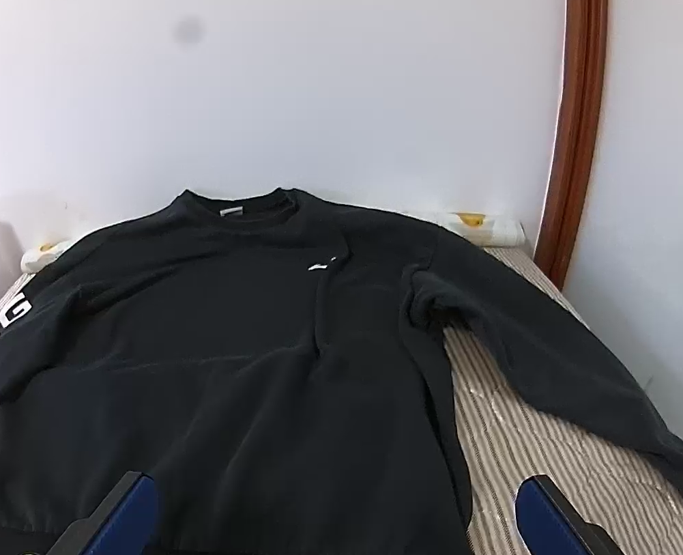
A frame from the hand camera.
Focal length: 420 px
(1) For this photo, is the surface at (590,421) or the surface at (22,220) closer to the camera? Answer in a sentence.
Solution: Of the surface at (590,421) and the surface at (22,220), the camera is closer to the surface at (590,421).
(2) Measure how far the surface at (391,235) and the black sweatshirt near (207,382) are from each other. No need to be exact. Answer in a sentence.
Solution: As the crow flies, the surface at (391,235) to the black sweatshirt near (207,382) is 15 inches.
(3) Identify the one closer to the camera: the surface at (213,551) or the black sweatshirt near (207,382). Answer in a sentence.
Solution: The surface at (213,551) and the black sweatshirt near (207,382) differ in depth, and the closer of them is the surface at (213,551).
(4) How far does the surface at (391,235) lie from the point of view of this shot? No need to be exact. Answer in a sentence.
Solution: The surface at (391,235) is at a depth of 26 inches.
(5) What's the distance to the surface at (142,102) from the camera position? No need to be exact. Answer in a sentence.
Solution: From the viewpoint of this photo, the surface at (142,102) is 23 inches away.
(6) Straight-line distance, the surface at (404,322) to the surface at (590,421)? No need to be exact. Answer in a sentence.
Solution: As the crow flies, the surface at (404,322) to the surface at (590,421) is 10 inches.
